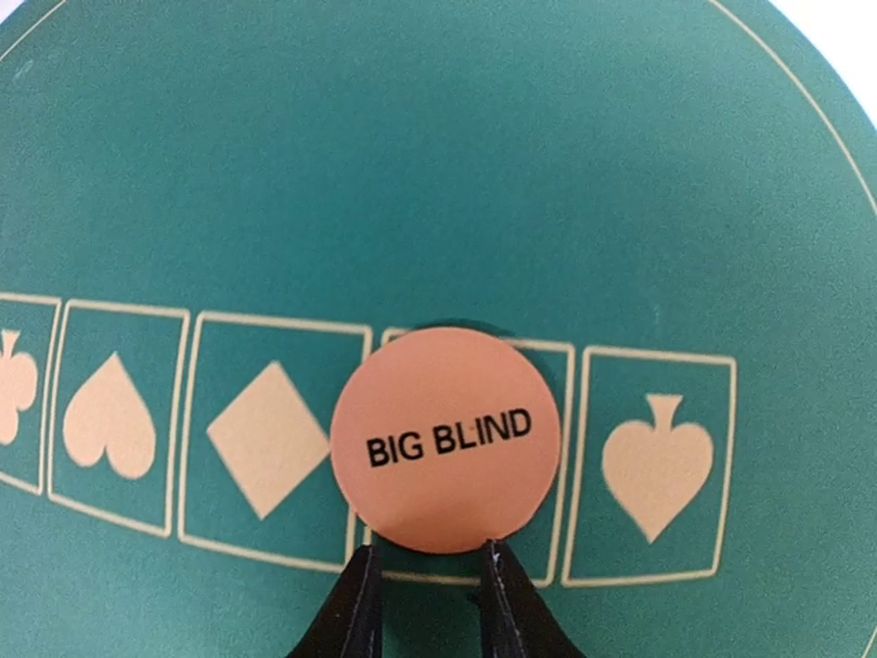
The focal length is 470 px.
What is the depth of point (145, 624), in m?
0.090
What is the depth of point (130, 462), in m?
0.098
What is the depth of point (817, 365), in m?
0.102
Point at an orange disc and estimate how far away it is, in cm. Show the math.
Position in the image: (446, 424)
Edges: (330, 440), (559, 440)
Size in pixels = 559 − 330 = 229 px
Real size ≈ 4.8 cm
Distance = focal length × real size ÷ size in pixels = 470 × 4.8 ÷ 229 = 9.9 cm
